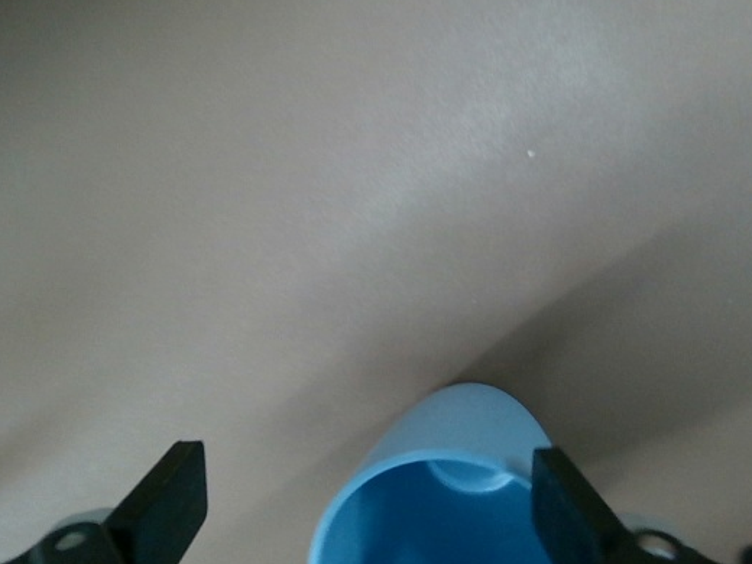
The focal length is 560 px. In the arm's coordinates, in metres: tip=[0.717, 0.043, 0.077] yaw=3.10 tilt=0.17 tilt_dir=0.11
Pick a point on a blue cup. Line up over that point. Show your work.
Blue cup: pixel (438, 449)
Going straight down, the gripper lands at: (416, 359)
Gap right in the image ≈ 0.020 m
Gap up in the image ≈ 0.002 m
Image right, in the arm's axes = (cos(yaw), sin(yaw)) = (cos(3.10), sin(3.10)) = (-0.999, 0.042)
Image up, in the arm's axes = (-sin(yaw), cos(yaw)) = (-0.042, -0.999)
Move = gap right × image right + gap up × image up = 0.020 × (-0.999, 0.042) + 0.002 × (-0.042, -0.999) = (-0.020, -0.001) m
Target = tip + move = (0.717, 0.043) + (-0.020, -0.001) = (0.697, 0.042) m
Distance to move = √((-0.020)² + (-0.001)²) = 0.02002 m
Lined up before moving (within 0.02 m)? 0.02002 ≥ 0.02, so no
